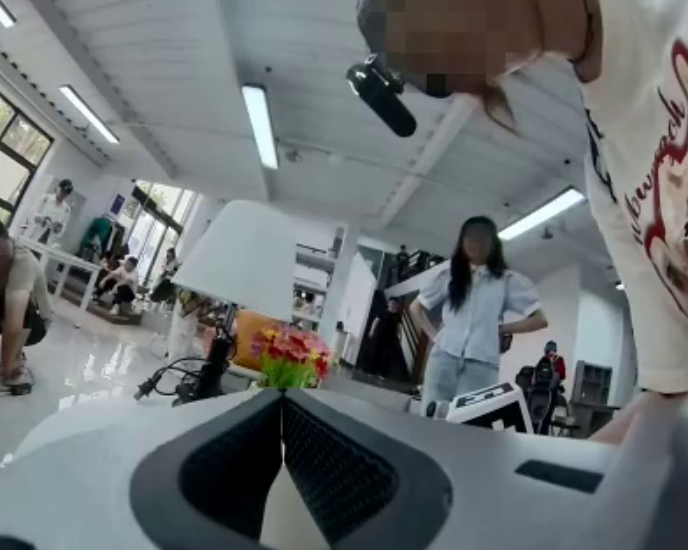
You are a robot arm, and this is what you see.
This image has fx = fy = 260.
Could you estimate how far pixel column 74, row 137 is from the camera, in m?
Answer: approximately 2.689 m
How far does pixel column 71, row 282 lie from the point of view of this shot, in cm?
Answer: approximately 315.2 cm
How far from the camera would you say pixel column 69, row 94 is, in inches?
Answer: approximately 63.1 in
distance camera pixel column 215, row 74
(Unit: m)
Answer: approximately 1.958 m
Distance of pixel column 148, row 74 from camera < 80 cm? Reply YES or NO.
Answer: NO
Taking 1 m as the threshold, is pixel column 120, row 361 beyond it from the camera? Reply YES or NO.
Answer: YES
